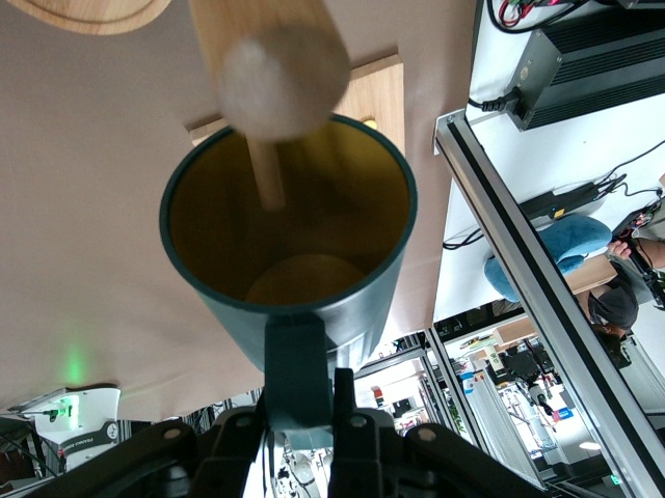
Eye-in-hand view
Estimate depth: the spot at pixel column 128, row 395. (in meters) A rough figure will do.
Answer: 1.20 m or so.
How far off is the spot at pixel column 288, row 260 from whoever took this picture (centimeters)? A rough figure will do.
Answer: 18 cm, roughly.
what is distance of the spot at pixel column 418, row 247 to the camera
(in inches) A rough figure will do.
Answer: 35 in.
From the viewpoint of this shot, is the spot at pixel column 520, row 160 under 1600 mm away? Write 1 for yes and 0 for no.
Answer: 1
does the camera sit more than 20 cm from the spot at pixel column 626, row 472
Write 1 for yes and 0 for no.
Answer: 1
